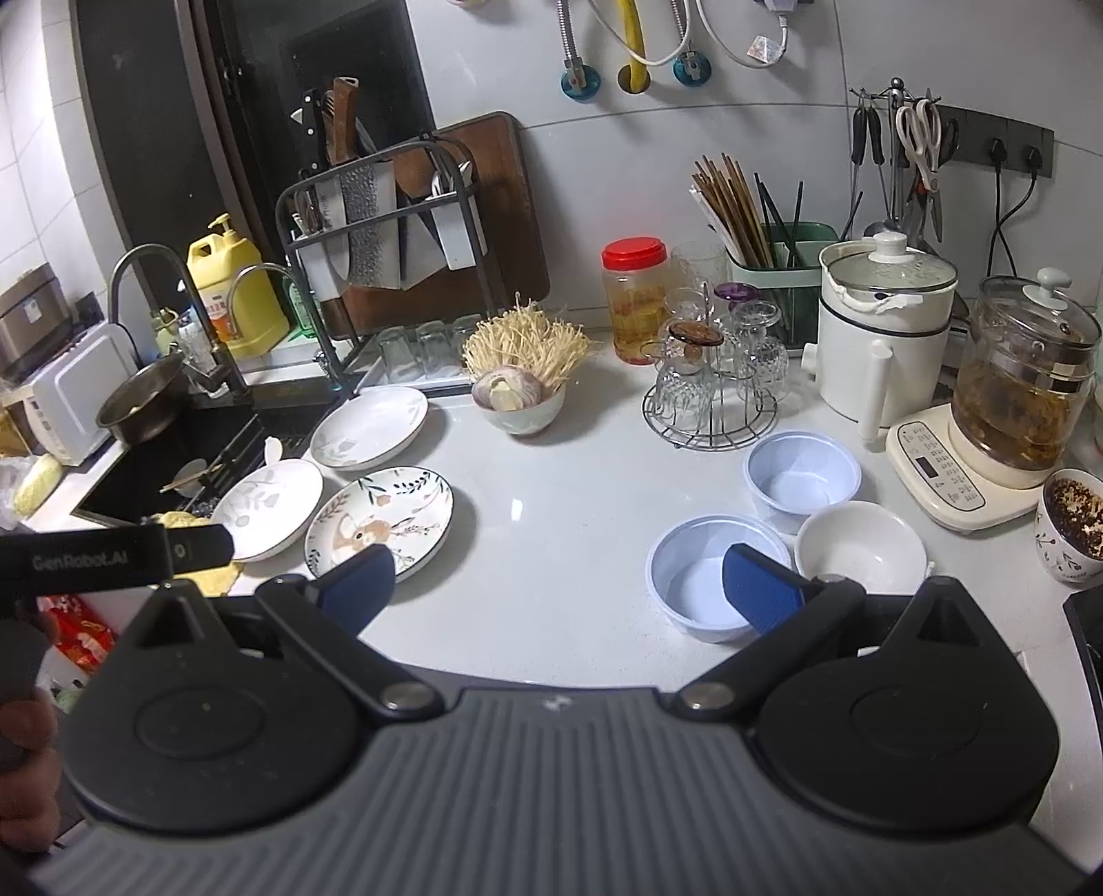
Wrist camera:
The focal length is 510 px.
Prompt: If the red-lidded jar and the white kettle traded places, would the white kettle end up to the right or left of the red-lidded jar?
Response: Left.

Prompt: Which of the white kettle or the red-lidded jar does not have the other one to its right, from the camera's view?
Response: The white kettle.

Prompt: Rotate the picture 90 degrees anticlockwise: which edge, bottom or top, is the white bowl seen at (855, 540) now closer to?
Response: Top.

